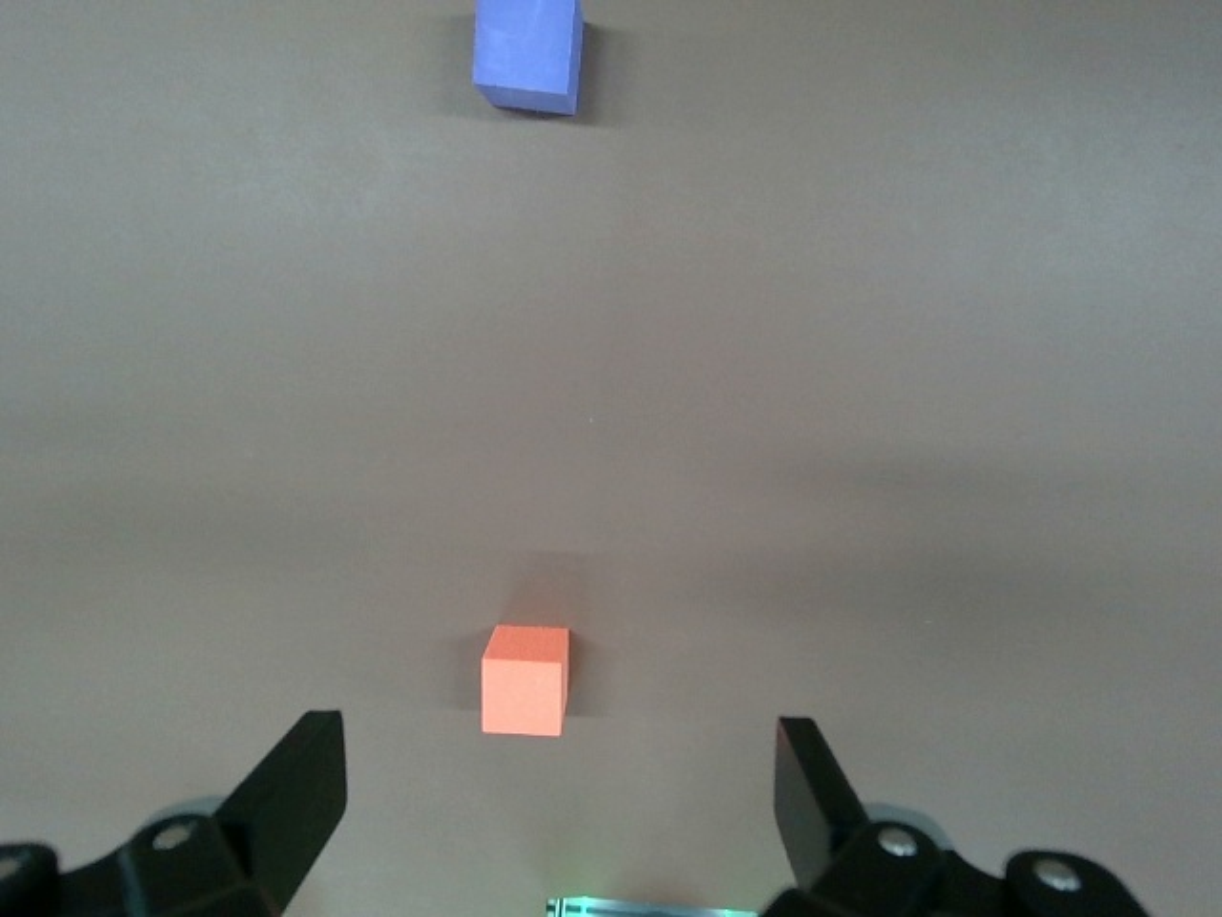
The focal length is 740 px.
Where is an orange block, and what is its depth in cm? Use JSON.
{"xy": [526, 681], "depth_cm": 56.1}
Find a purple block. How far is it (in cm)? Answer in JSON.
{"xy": [526, 52], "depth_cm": 44.7}
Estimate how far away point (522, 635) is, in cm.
59.9
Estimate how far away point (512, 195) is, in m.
0.52
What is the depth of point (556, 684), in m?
0.56
